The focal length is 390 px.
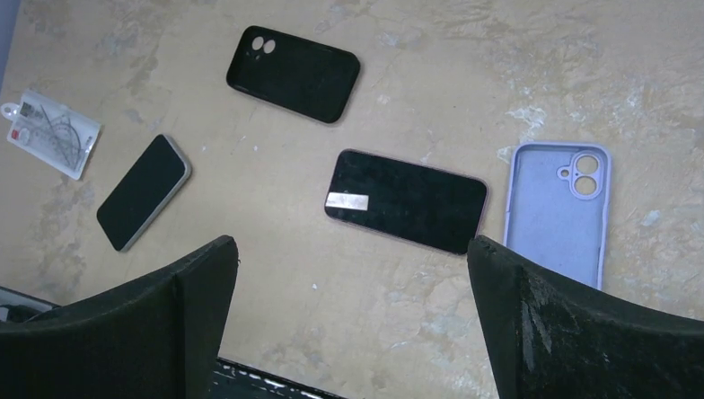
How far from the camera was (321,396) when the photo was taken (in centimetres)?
37.3

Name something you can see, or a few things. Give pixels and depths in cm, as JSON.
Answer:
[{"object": "pink-edged phone", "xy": [418, 203], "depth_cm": 35.7}, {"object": "small white packet", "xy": [53, 133], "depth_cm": 54.4}]

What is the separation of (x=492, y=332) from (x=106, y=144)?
54.6 centimetres

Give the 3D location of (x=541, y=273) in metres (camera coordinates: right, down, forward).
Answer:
(0.050, 0.020, 0.102)

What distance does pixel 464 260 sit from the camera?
13.57 inches

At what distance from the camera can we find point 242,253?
422mm

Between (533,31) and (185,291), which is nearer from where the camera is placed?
(185,291)

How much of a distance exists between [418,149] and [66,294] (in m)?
0.485

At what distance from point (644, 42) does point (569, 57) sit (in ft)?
0.183

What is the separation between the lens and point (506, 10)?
35.8 cm

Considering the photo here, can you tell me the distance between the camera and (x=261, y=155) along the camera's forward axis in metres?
0.428

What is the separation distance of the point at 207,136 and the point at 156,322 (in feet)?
1.313

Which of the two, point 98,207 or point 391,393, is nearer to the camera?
point 391,393

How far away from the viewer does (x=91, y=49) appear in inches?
21.40

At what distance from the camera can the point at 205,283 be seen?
0.385ft

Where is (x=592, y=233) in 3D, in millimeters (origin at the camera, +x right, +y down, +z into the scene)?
(195, 27, 312)

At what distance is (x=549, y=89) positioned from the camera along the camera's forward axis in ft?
1.109

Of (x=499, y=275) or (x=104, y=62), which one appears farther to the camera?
(x=104, y=62)
